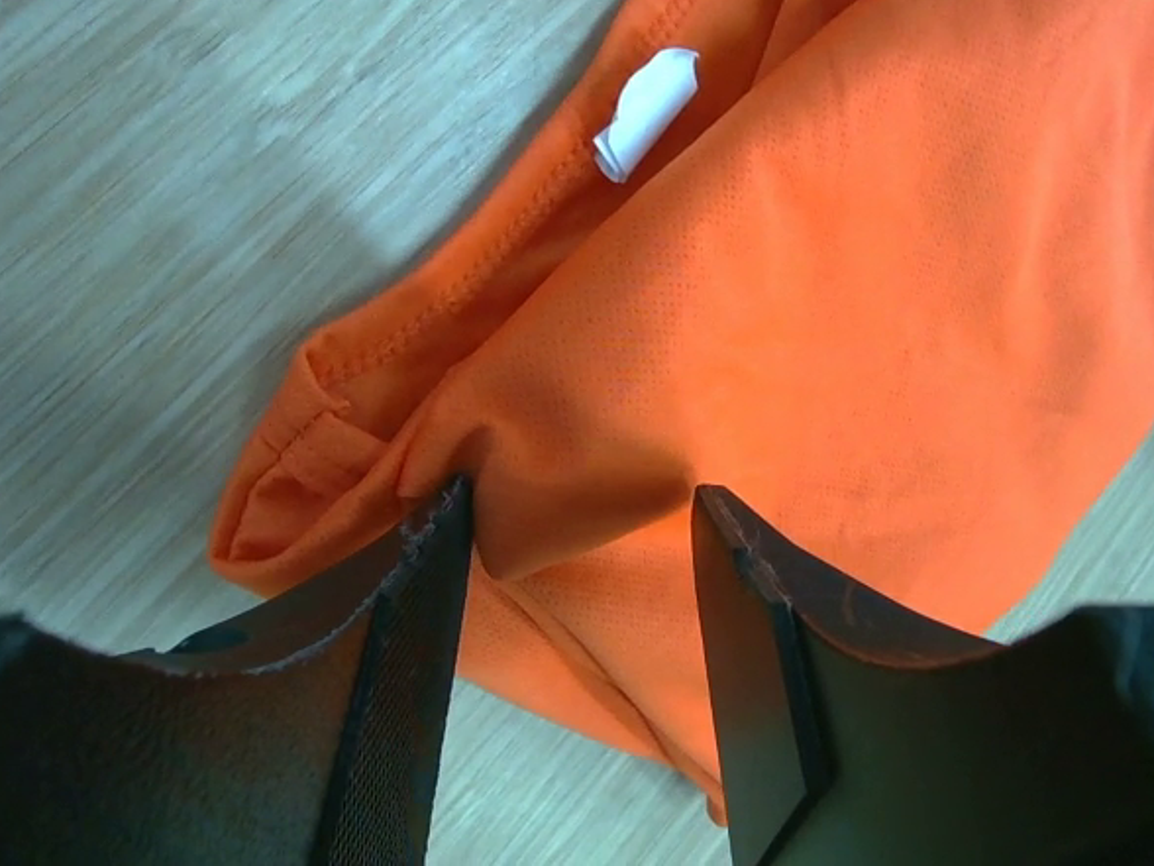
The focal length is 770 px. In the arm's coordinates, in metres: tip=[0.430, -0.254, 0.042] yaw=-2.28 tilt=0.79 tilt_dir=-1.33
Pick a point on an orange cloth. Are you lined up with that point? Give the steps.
Orange cloth: at (905, 281)
Spot straight below the gripper: (587, 493)
Offset right in the picture ~ 0.073 m
Offset up in the picture ~ 0.038 m
Picture right, in the arm's axes = (cos(yaw), sin(yaw)) = (cos(-2.28), sin(-2.28)) = (-0.651, -0.759)
Picture up, in the arm's axes = (-sin(yaw), cos(yaw)) = (0.759, -0.651)
Move = offset right * picture right + offset up * picture up = 0.073 * (-0.651, -0.759) + 0.038 * (0.759, -0.651) = (-0.019, -0.080) m
Target = tip + move = (0.430, -0.254) + (-0.019, -0.080) = (0.411, -0.334) m
Length of the move = sqrt((-0.019)**2 + (-0.080)**2) = 0.082 m
Lined up (within 0.02 m)? 0.082 >= 0.02, so no
